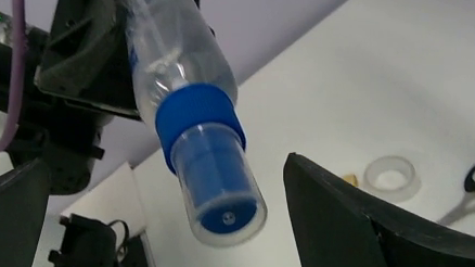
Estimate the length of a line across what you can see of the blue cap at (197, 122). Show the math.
Real span ≈ 2.2 cm
Opposite edges: (158, 137), (233, 110)
Span in the image = √((233 - 158)² + (137 - 110)²) = 80 px
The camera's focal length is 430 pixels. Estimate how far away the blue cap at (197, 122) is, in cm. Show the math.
Distance = focal length · real span / span in the image = 430 · 2.2 / 80 = 11.8 cm
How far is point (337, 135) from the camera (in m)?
0.546
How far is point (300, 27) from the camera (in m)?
0.769
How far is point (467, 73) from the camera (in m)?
0.490
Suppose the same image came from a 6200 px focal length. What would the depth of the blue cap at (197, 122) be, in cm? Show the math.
Distance = focal length · real span / span in the image = 6200 · 2.2 / 80 = 170.5 cm
